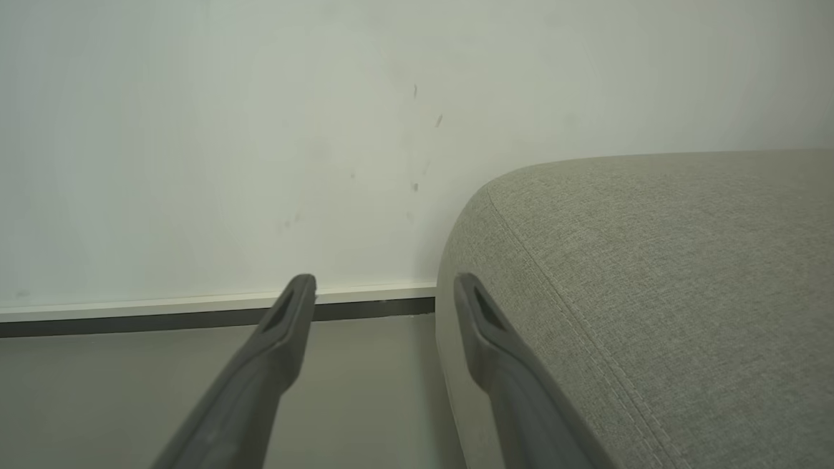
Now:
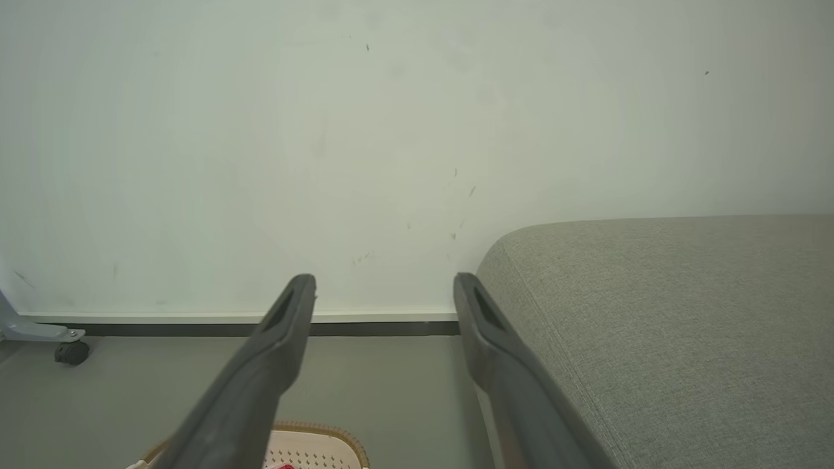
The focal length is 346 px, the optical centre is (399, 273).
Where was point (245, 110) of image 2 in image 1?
out of view
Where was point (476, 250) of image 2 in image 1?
[444, 203]
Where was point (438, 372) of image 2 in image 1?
[400, 368]
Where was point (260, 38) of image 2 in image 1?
out of view
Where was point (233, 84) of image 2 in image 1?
out of view
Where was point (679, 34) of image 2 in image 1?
out of view
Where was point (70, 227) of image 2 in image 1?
out of view
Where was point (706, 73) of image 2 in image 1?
out of view
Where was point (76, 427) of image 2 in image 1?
out of view
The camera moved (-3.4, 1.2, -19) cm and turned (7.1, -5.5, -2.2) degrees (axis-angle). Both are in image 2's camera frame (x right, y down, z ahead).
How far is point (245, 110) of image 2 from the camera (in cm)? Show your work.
In image 1: out of view, so can't triangulate
Estimated depth ≈ 58.9 cm
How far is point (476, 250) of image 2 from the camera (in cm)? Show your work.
In image 1: (444, 203)
Lens distortion: small
Without the rotation = (444, 203) rotated by (-7.1, 5.5, 2.2) degrees = (479, 248)
Shift in x = 479 - 476 = 3 px, too small to triangulate
Estimated depth ≈ 69.8 cm
